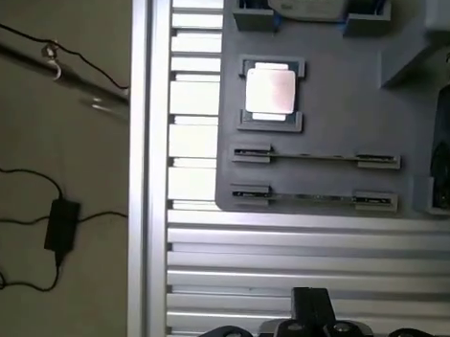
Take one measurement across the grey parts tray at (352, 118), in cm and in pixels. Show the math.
True size ≈ 16.9 cm
Edge pixels: (327, 214), (336, 25)
Size in the image = √((336 − 327)² + (214 − 25)²) = 189 px
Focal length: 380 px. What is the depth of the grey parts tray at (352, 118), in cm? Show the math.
Depth = focal length × true size / size in the image = 380 × 16.9 / 189 = 34.0 cm
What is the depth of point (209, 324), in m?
0.355
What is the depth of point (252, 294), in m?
0.356
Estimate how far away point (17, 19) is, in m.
1.217
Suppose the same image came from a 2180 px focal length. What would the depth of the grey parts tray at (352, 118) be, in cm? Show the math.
Depth = focal length × true size / size in the image = 2180 × 16.9 / 189 = 194.9 cm
